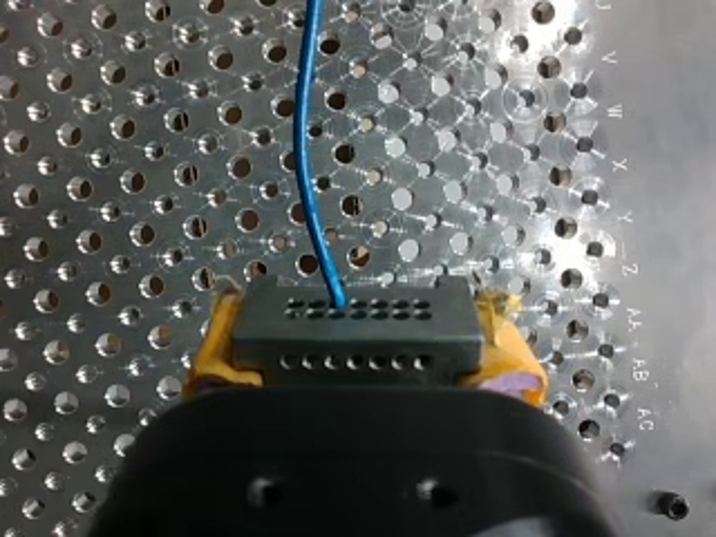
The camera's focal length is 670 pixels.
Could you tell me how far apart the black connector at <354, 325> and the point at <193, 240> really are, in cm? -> 16.7 cm
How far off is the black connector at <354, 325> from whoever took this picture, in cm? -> 11.6 cm
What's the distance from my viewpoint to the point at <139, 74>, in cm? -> 26.1 cm
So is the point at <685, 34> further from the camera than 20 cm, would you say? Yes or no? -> yes
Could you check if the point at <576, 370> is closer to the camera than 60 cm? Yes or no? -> yes
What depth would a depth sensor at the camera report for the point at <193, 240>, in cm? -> 26.9 cm
